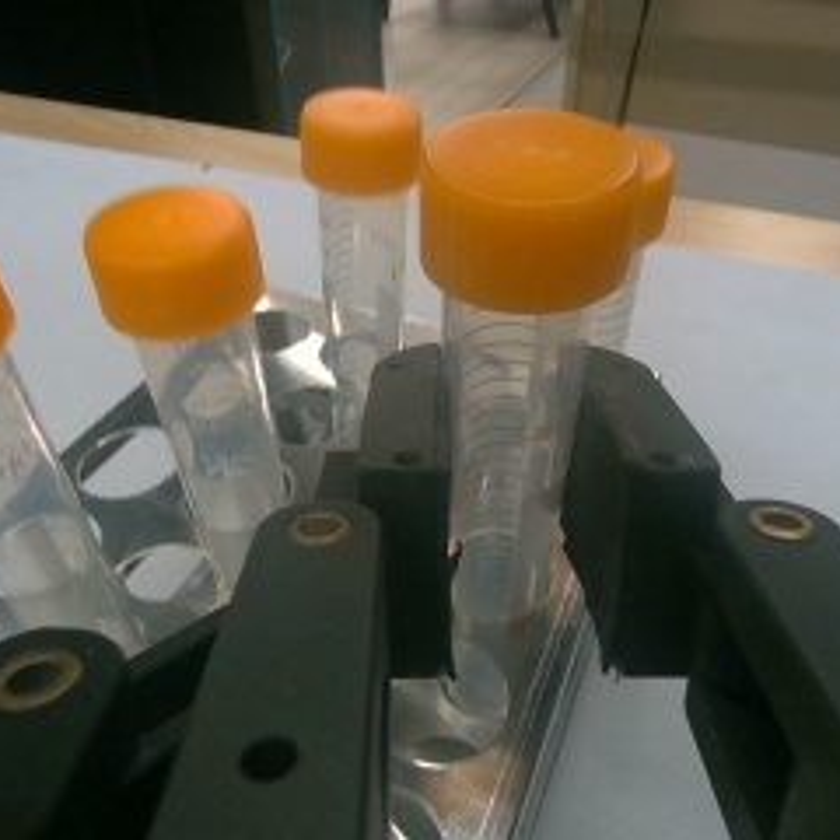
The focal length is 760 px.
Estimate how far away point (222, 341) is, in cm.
9.9
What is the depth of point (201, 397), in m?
0.10
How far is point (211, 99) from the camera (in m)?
1.48
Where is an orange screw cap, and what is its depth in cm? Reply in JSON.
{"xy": [169, 239], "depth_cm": 9.1}
